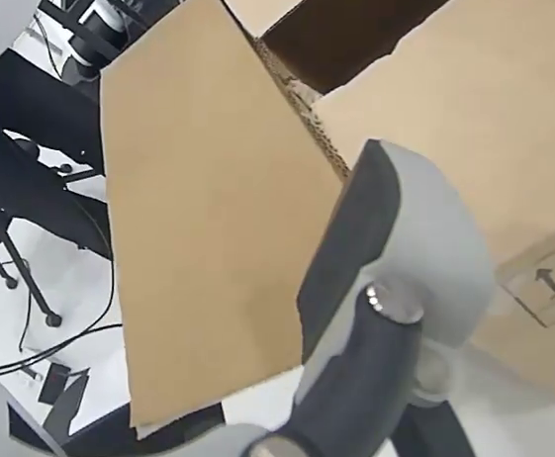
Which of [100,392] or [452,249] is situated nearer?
[452,249]

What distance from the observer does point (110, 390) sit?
90.8 centimetres

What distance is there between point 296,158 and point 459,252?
14.4cm

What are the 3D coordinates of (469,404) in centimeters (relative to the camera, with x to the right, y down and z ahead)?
(10.0, 9.7, 32.6)

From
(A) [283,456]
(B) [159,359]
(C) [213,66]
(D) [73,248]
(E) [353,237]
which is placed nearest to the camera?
(A) [283,456]

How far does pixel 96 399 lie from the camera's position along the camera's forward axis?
3.014ft

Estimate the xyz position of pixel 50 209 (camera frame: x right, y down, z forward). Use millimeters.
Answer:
(-481, -11, 966)

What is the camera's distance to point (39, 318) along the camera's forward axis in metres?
1.698

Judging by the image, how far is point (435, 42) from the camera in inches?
8.81

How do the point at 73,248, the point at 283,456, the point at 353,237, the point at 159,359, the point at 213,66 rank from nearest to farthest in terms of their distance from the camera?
1. the point at 283,456
2. the point at 353,237
3. the point at 159,359
4. the point at 213,66
5. the point at 73,248

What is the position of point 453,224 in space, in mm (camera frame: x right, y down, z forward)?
(28, 0, 92)

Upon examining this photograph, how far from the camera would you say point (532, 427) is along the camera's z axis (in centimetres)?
30.5

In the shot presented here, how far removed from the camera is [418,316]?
0.084 m

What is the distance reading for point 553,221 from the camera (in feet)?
0.560

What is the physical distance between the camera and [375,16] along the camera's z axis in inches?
16.54

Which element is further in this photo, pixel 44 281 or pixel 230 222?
pixel 44 281

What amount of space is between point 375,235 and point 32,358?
1.793m

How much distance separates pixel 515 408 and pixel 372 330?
0.869 feet

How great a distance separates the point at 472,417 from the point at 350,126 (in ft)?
0.605

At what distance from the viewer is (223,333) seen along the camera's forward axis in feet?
0.673

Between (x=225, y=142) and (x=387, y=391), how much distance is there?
0.188 metres

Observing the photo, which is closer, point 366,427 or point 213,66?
point 366,427
